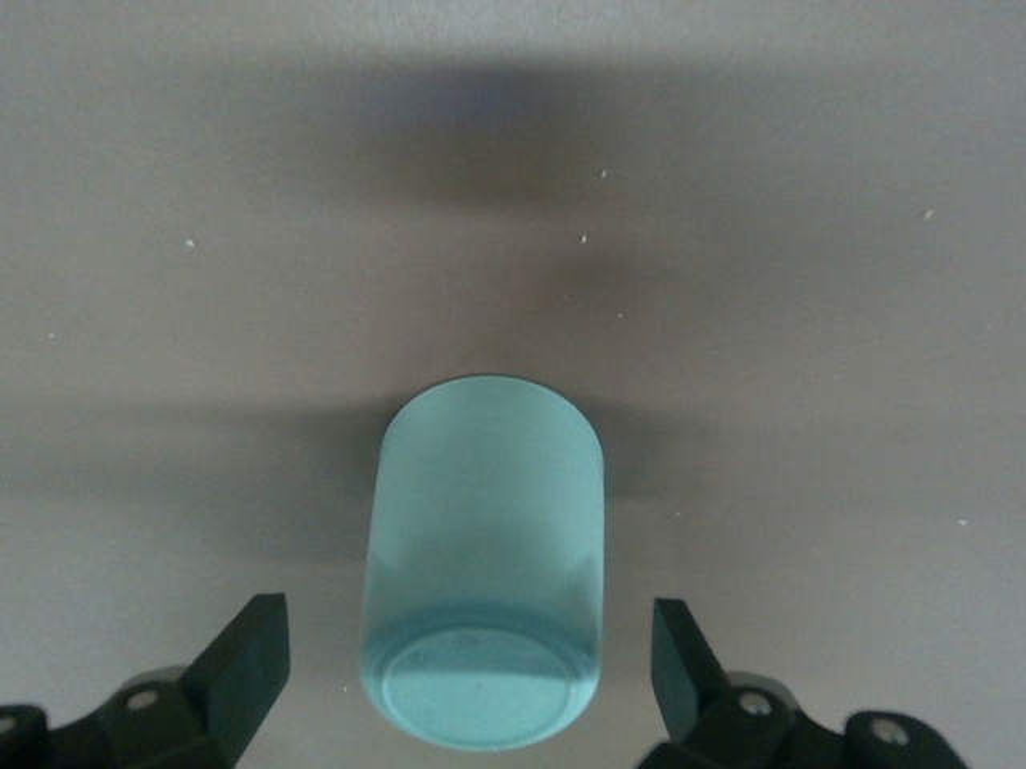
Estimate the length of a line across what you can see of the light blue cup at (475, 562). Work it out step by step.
True span: about 5.9 cm
Edges: (368, 559), (601, 567)
Span in the image = sqrt((601 - 368)^2 + (567 - 559)^2) = 233 px
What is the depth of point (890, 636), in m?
0.25
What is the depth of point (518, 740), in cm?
14.9
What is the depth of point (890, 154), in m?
0.16
